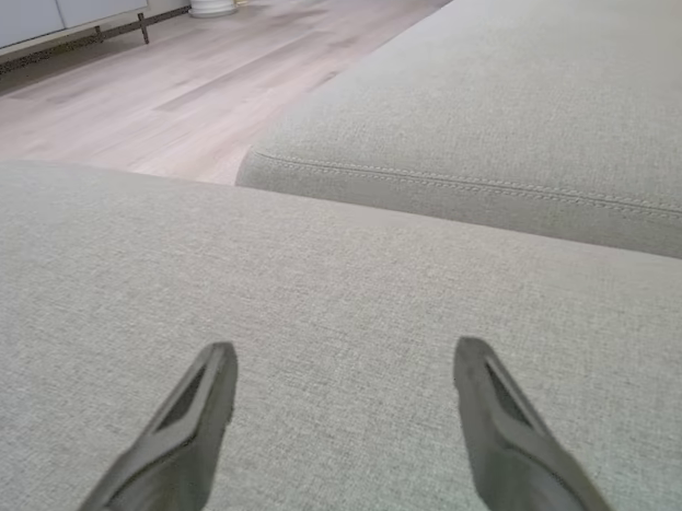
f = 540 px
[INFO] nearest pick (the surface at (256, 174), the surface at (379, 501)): The surface at (379, 501)
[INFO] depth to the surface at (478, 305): 0.250 metres
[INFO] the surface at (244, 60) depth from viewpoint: 2.356 metres
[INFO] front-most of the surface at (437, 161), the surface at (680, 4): The surface at (437, 161)
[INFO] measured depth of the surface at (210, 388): 0.093 metres
